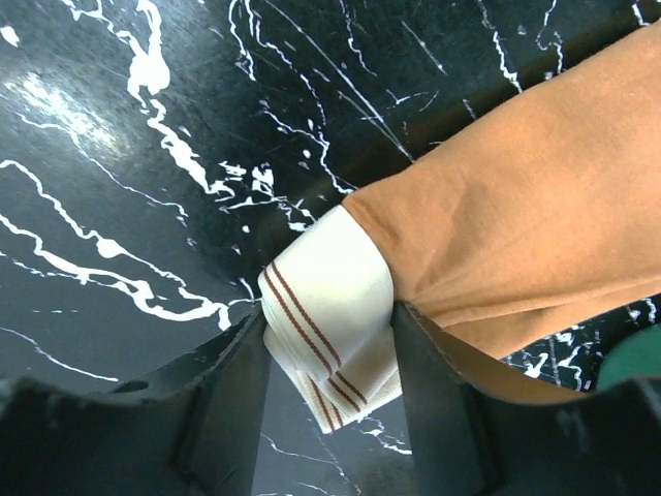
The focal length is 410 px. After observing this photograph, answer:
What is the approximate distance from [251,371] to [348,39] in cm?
9.2

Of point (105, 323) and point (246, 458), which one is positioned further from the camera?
point (105, 323)

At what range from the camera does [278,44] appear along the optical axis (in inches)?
4.08

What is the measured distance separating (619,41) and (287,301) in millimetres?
121

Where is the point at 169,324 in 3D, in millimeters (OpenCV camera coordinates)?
(-60, 27, 148)

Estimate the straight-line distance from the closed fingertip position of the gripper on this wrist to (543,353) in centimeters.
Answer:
11.9

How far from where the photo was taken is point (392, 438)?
0.216 meters

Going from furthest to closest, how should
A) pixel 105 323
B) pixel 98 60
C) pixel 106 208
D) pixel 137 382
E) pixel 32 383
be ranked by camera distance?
pixel 105 323, pixel 106 208, pixel 98 60, pixel 137 382, pixel 32 383

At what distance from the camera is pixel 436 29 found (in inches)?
4.24

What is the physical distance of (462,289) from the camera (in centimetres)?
13.0

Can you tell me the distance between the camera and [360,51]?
108mm

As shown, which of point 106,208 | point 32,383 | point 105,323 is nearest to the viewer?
point 32,383

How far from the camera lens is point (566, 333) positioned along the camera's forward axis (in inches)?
7.53

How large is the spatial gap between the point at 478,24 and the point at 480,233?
0.057m

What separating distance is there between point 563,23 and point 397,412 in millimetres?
174

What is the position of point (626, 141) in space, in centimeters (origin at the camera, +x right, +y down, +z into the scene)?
(8.2, -3.1, 11.2)

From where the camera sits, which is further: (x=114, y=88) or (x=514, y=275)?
(x=514, y=275)

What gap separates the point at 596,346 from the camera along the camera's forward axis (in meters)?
0.201

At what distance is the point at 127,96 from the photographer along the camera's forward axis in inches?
4.09

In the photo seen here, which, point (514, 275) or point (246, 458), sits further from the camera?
point (514, 275)

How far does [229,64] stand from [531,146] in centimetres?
8.5

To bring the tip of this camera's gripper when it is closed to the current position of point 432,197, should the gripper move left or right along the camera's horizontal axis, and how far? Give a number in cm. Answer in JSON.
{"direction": "right", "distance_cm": 3.0}

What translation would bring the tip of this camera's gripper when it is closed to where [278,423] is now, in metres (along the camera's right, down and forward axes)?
(-0.025, 0.062, 0.042)

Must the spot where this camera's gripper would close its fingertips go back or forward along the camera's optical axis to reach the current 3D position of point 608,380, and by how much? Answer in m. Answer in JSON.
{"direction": "forward", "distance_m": 0.050}

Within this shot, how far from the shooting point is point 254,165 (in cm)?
12.0

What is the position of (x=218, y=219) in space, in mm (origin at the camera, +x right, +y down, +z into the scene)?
(-37, -10, 128)

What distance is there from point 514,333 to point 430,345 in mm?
66
